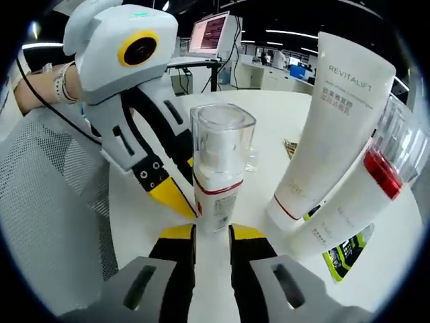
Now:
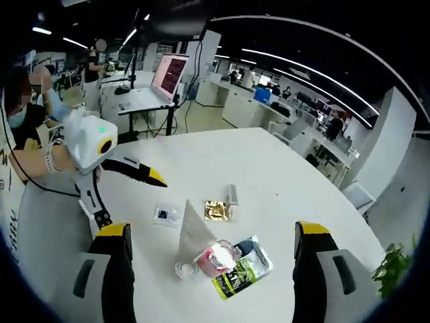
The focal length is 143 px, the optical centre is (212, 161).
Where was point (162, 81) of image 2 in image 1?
[201, 43]
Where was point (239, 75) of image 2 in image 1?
[268, 57]
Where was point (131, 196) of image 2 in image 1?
hidden
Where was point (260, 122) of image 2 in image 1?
hidden
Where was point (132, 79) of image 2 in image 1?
hidden
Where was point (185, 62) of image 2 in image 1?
[224, 18]
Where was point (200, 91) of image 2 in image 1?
[234, 73]
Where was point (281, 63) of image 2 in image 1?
[308, 41]
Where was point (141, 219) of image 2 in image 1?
hidden
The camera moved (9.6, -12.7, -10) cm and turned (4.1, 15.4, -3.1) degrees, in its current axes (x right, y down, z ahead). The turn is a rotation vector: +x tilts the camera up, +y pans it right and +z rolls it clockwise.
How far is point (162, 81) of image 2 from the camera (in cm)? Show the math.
Same point in image 1: (201, 43)
Lens distortion: too large to triangulate
Estimated depth ≈ 62.9 cm
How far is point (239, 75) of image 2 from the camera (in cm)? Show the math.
Same point in image 1: (268, 57)
Lens distortion: too large to triangulate
Estimated depth ≈ 412.4 cm
